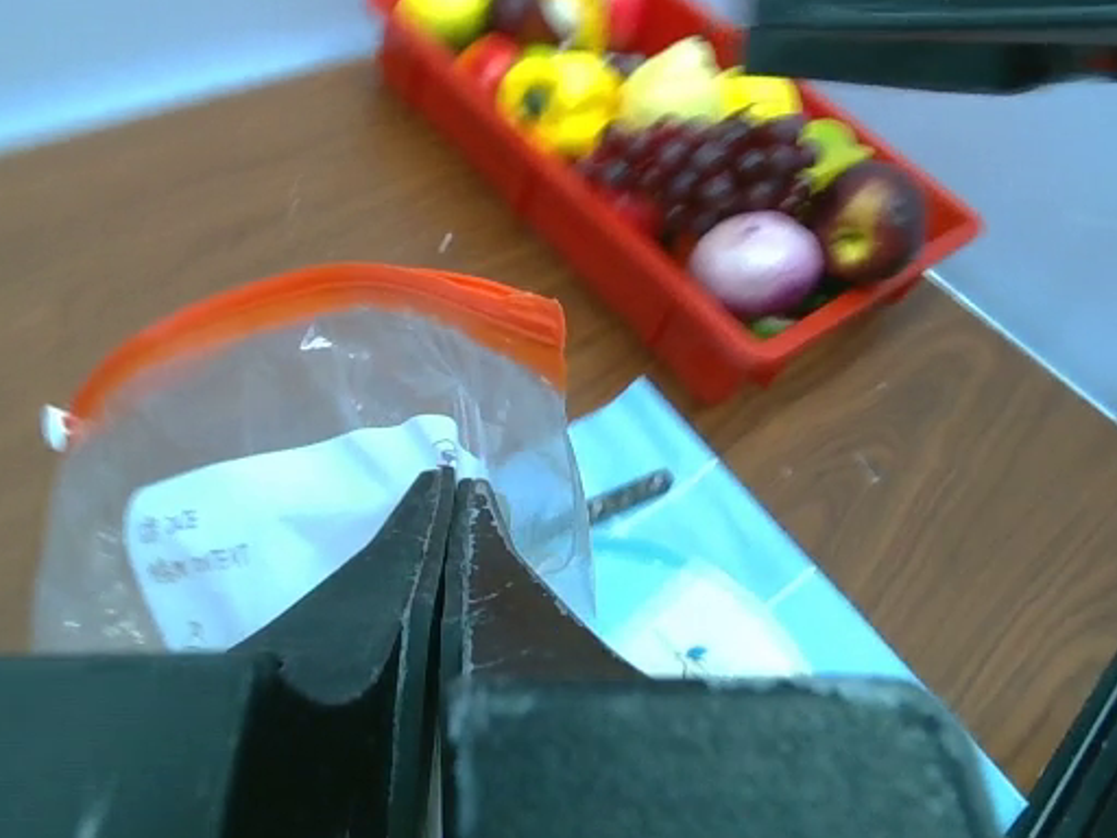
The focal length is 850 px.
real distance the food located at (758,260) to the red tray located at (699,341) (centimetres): 6.2
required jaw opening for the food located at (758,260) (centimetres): 7.0
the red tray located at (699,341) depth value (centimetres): 53.8
